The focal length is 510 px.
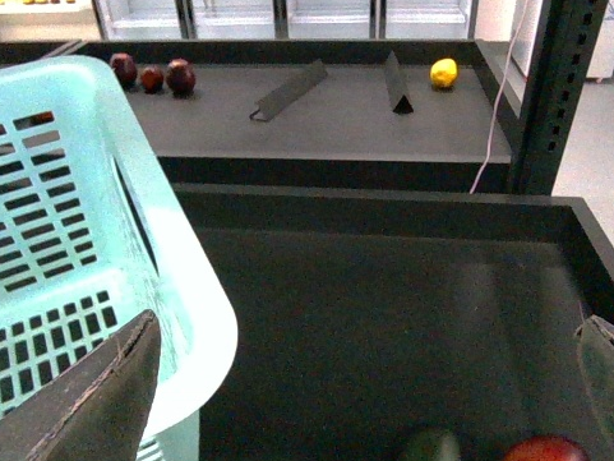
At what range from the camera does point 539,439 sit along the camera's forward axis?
453 mm

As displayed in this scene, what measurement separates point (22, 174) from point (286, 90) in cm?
97.1

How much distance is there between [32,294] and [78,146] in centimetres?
14.6

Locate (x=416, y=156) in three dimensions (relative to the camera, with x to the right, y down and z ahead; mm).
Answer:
(189, -127, 863)

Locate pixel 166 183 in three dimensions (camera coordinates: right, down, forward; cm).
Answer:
(-7.5, -2.5, 27.5)

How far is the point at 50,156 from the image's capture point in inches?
15.40

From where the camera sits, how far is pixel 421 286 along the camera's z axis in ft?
2.31

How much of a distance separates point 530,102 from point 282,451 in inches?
22.55

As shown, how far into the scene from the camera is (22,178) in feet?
1.26

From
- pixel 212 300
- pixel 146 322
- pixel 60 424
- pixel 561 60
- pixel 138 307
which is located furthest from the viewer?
pixel 561 60

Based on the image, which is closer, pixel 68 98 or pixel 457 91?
pixel 68 98

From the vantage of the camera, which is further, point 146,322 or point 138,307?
point 138,307

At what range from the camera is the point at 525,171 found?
2.531 feet

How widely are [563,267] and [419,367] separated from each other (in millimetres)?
298

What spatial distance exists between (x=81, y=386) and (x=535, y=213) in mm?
776

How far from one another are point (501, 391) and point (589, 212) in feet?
1.09

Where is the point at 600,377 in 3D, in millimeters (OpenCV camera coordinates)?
(54, 27, 91)

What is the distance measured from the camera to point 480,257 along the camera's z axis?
75.2cm

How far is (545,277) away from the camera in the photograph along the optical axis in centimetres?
71.1

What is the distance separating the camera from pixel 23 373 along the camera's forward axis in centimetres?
40.9

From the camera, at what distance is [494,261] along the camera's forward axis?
0.74m

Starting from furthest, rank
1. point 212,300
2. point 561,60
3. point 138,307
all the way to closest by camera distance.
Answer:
point 561,60, point 138,307, point 212,300

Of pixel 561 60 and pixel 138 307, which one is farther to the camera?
pixel 561 60
